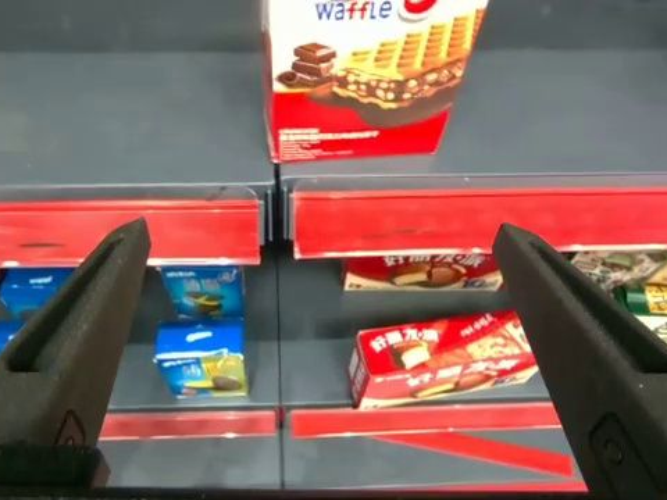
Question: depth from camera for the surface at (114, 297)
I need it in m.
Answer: approximately 0.094 m

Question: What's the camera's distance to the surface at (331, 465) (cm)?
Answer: approximately 70.6 cm

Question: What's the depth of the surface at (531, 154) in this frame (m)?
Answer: approximately 0.281 m

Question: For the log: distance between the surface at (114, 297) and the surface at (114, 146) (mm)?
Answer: approximately 205 mm

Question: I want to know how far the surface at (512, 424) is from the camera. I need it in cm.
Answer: approximately 64.1 cm

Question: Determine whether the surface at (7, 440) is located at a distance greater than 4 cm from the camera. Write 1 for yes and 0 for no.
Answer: 1

